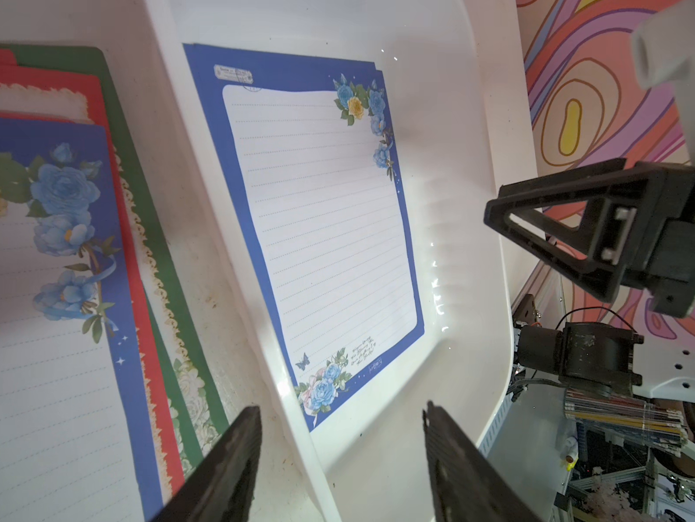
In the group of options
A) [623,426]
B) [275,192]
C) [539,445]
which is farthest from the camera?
[623,426]

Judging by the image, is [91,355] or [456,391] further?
[456,391]

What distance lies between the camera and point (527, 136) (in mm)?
535

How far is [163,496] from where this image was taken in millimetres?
160

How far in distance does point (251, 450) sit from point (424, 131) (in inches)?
11.85

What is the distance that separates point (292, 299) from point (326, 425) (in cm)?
10.2

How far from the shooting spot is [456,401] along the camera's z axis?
0.291 m

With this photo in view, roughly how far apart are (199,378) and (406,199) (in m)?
0.230

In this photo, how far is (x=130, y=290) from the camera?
14.8cm

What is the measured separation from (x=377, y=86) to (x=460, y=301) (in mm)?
226

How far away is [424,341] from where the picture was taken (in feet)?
1.065

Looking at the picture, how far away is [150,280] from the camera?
0.505 ft

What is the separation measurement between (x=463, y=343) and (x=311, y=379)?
193 mm

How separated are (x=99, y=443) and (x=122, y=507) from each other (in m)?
0.035

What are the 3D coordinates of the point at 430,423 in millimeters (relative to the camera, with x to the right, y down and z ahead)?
(25, 46, 90)

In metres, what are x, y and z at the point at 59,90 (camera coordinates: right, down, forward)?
(-0.131, -0.072, 0.129)

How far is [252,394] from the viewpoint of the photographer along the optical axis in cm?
19.6

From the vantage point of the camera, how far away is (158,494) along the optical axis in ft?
0.519

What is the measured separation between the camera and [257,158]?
19.1cm

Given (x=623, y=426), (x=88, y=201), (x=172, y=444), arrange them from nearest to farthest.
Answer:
(x=88, y=201)
(x=172, y=444)
(x=623, y=426)

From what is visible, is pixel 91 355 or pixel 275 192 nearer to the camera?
pixel 91 355

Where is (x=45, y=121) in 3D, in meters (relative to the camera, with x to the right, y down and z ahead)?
(-0.134, -0.058, 0.126)

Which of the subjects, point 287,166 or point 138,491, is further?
point 287,166
